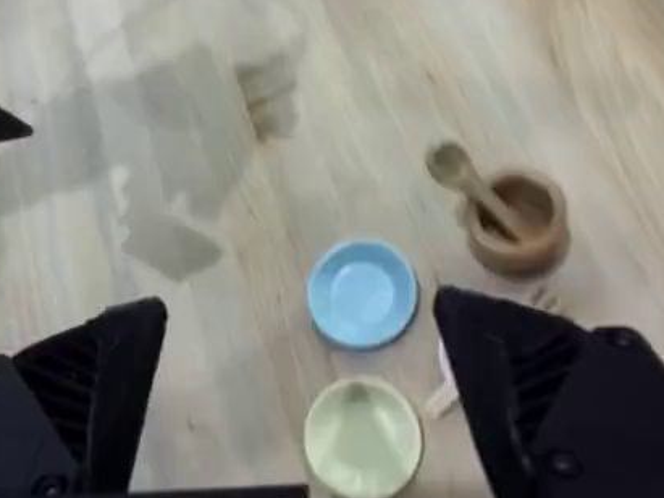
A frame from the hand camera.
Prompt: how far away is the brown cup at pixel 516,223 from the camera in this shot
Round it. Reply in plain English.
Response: The distance from the camera to the brown cup at pixel 516,223 is 38 cm.

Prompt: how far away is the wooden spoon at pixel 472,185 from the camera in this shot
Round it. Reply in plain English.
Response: The distance from the camera to the wooden spoon at pixel 472,185 is 36 cm.

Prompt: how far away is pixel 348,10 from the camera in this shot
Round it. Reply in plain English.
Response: The distance from the camera to pixel 348,10 is 49 cm.

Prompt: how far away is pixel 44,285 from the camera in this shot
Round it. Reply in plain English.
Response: The distance from the camera to pixel 44,285 is 50 cm.

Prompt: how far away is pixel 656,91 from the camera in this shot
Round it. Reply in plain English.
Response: The distance from the camera to pixel 656,91 is 42 cm.

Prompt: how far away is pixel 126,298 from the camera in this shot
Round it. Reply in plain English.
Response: The distance from the camera to pixel 126,298 is 48 cm.

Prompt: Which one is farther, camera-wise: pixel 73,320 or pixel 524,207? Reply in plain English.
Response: Depth comparison of pixel 73,320 and pixel 524,207: the farther is pixel 73,320.

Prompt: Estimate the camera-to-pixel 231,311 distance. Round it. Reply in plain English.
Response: In this image, the depth of pixel 231,311 is roughly 45 cm.

